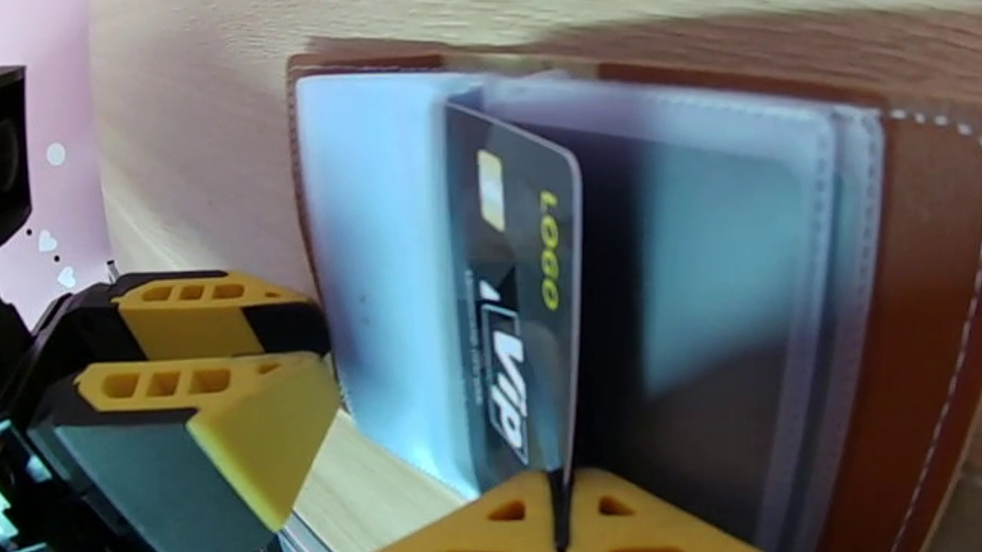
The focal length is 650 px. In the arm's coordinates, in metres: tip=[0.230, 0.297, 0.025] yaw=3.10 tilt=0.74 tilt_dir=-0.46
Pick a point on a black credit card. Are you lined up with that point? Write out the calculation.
Black credit card: at (519, 311)
Going straight down, the gripper lands at: (612, 465)
Gap right in the image: about -0.018 m
Gap up in the image: about 0.024 m
Image right, in the arm's axes = (cos(yaw), sin(yaw)) = (cos(3.10), sin(3.10)) = (-0.999, 0.042)
Image up, in the arm's axes = (-sin(yaw), cos(yaw)) = (-0.042, -0.999)
Move = gap right * image right + gap up * image up = -0.018 * (-0.999, 0.042) + 0.024 * (-0.042, -0.999) = (0.017, -0.025) m
New position = tip + move = (0.230, 0.297) + (0.017, -0.025) = (0.247, 0.272) m
Length of the move = sqrt(0.017^2 + (-0.025)^2) = 0.030 m
Lined up (within 0.02 m)? 0.030 >= 0.02, so no
